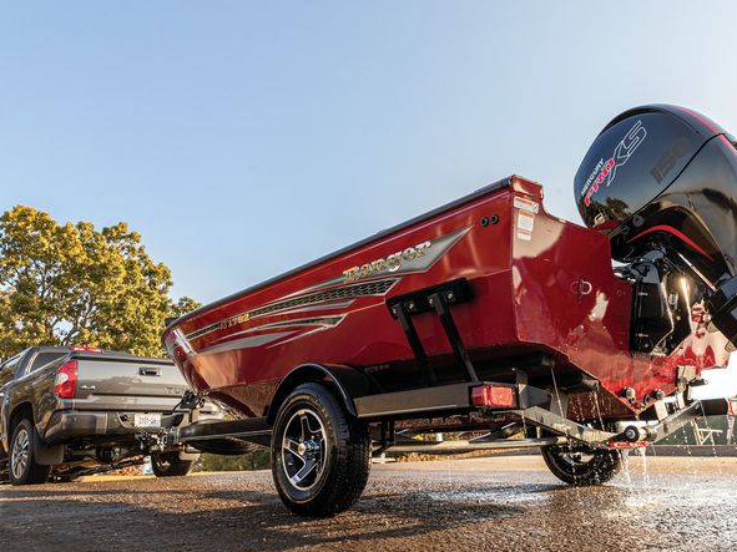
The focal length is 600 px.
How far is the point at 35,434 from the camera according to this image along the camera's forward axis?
832cm

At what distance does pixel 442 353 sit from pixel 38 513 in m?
4.02

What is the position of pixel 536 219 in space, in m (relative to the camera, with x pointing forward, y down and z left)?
(3.72, -0.35, -1.06)

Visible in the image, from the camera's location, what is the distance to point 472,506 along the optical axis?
16.3 ft

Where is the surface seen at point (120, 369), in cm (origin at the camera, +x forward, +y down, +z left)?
(841, 128, 335)

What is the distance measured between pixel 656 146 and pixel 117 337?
68.2 feet

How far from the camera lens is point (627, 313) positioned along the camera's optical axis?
421cm

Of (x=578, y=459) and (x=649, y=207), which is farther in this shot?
(x=578, y=459)

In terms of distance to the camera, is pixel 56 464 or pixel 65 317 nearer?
pixel 56 464

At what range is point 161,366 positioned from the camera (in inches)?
345

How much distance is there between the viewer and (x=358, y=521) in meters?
4.28

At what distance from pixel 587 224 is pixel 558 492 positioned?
2.62m

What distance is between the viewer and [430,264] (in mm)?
4013

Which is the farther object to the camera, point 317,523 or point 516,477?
point 516,477

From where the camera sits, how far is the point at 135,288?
75.7 ft

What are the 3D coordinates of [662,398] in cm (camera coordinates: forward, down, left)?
(470, 99, -239)

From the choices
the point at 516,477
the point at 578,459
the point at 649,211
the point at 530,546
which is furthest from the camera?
the point at 516,477

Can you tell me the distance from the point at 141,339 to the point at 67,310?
278 centimetres

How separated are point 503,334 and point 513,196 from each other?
86 centimetres

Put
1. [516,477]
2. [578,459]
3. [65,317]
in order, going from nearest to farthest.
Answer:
[578,459], [516,477], [65,317]

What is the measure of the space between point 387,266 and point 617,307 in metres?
1.68

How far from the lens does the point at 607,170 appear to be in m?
4.58

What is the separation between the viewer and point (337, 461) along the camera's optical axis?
412 centimetres
